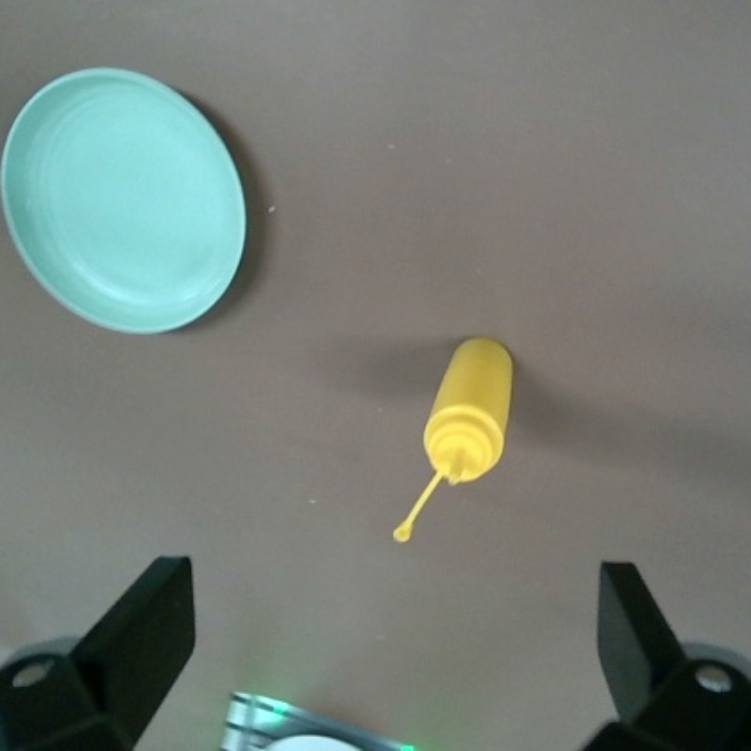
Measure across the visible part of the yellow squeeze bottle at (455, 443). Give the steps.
Actual size ≈ 4.8 cm
Endpoints: (425, 434), (500, 457)
Apparent size = √((500 − 425)² + (457 − 434)²) = 78 px
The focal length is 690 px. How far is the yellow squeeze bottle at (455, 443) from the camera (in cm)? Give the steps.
Distance = focal length × actual size ÷ apparent size = 690 × 4.8 ÷ 78 = 42.5 cm
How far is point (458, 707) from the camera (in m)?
0.653
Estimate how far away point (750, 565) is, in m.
0.561
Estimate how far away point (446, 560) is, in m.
0.604
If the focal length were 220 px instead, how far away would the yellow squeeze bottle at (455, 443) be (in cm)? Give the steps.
Distance = focal length × actual size ÷ apparent size = 220 × 4.8 ÷ 78 = 13.5 cm
